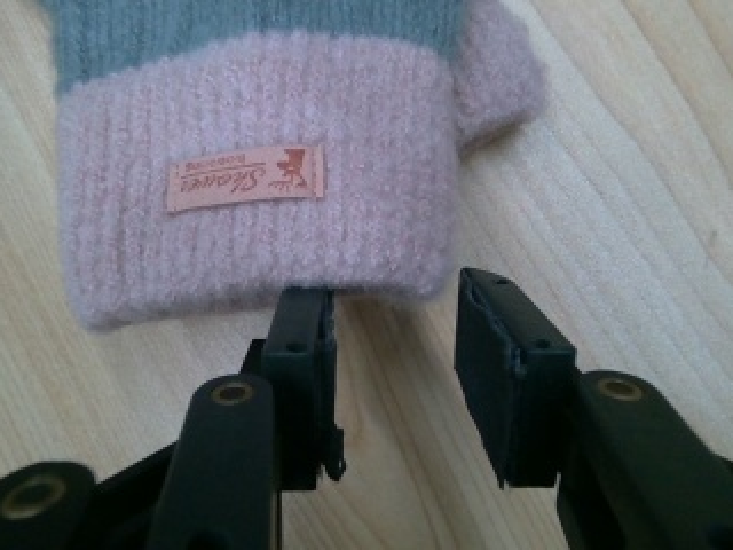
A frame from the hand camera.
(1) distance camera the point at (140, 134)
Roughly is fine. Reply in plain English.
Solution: In camera coordinates, the point at (140, 134) has a depth of 4 in.
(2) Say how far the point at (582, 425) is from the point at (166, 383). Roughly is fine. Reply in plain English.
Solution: The point at (582, 425) and the point at (166, 383) are 4 in apart.
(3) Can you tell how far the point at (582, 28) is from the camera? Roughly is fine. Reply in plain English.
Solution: The depth of the point at (582, 28) is 5 in.
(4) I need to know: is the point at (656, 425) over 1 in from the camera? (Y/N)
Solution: Y
